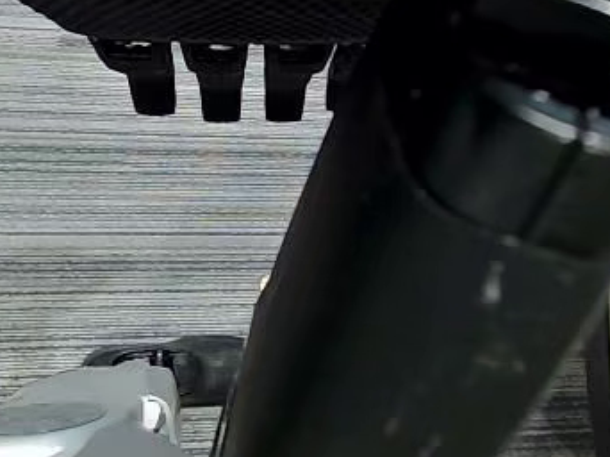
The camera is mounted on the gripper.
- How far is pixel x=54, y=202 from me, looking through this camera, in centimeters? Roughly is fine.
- The depth is 59 cm.
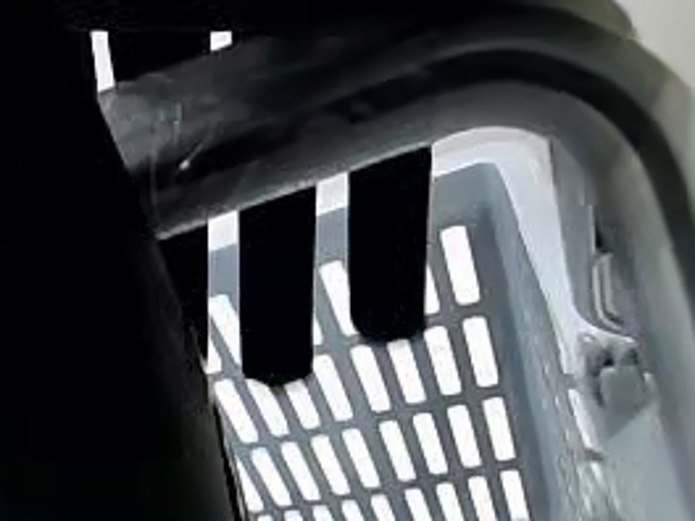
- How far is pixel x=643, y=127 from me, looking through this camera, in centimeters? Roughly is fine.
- The depth is 7 cm.
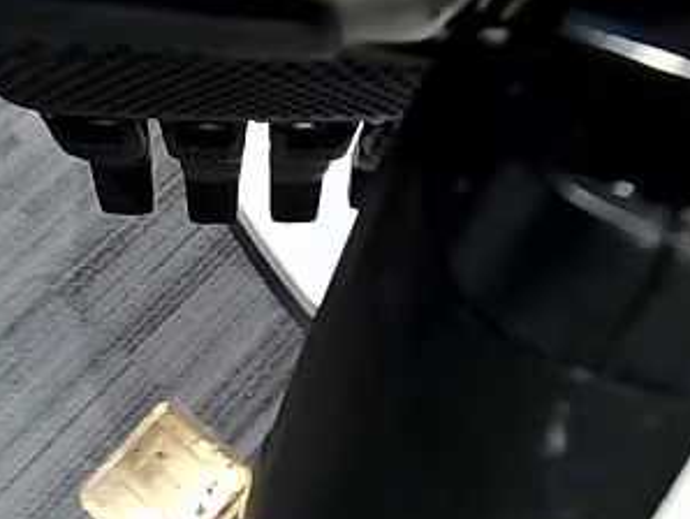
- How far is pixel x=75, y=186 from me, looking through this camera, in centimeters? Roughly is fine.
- The depth is 68 cm.
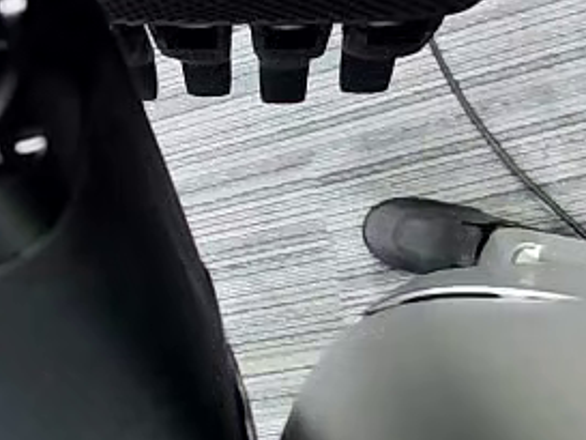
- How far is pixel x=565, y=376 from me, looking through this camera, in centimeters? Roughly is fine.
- The depth is 11 cm.
